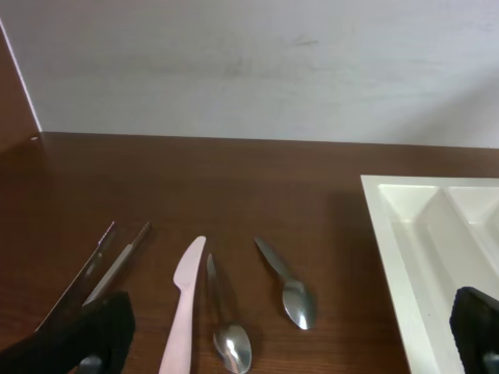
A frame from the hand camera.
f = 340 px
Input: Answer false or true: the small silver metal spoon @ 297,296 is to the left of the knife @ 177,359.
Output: False
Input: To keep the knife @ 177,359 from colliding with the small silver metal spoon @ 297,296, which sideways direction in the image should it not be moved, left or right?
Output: Right
